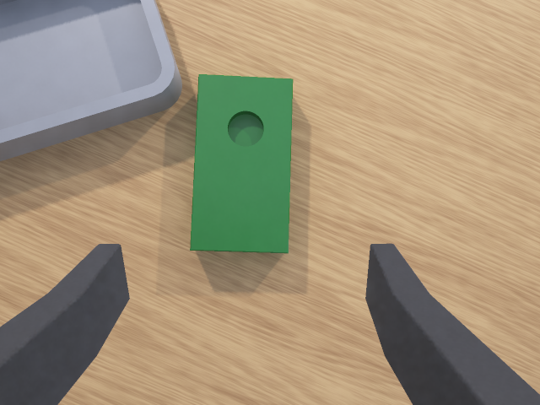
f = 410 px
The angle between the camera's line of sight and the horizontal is 84°.
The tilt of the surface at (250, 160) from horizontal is 0°.
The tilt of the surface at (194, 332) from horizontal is 0°.
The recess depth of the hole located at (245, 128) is 0.6 cm.
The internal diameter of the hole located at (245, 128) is 1.9 cm.
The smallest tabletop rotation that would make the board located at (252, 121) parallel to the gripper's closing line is 88°.
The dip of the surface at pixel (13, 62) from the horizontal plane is 0°.
